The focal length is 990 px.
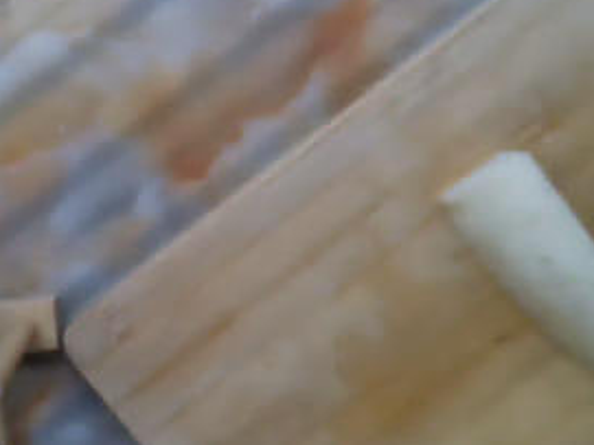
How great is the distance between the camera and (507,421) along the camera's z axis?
434mm

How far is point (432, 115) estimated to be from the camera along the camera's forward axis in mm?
416

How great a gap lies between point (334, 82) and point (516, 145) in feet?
0.261

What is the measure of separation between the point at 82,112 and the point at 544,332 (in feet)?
0.710

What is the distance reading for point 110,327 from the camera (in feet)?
1.336

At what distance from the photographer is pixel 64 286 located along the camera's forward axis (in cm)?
41.9

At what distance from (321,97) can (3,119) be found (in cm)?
13.5

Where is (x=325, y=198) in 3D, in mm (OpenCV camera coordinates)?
(12, -10, 414)

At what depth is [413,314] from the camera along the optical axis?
42.3 cm

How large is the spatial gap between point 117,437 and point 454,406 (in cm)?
14.7

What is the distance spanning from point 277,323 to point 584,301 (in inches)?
4.79

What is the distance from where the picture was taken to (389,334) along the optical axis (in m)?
0.423

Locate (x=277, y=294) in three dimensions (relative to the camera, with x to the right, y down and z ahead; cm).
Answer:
(-0.8, 3.0, 41.5)

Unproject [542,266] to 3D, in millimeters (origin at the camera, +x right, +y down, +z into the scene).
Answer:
(96, 17, 400)

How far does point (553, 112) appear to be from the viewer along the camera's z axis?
0.422m

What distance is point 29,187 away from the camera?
413 millimetres

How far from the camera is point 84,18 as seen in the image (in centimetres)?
40.9

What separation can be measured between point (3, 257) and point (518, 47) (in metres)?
0.232
